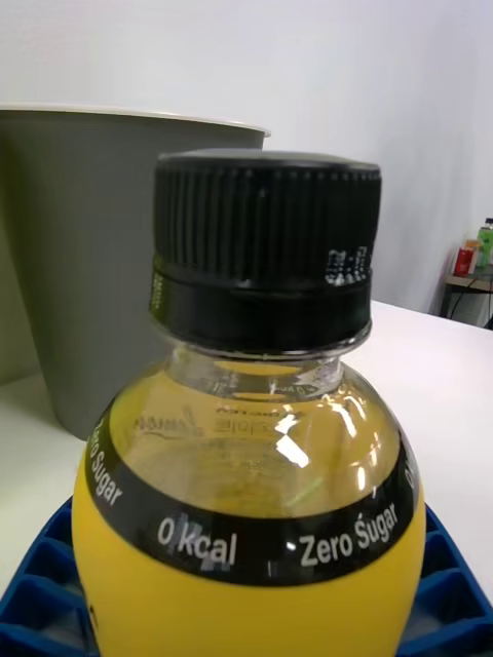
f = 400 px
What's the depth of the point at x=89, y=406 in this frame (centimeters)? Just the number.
30.3

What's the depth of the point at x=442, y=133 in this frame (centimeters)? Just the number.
99.8

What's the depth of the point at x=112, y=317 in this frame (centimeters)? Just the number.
26.6

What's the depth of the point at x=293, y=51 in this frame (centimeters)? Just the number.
52.2

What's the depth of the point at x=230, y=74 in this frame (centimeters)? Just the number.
46.1

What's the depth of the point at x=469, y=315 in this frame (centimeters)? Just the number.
169.9

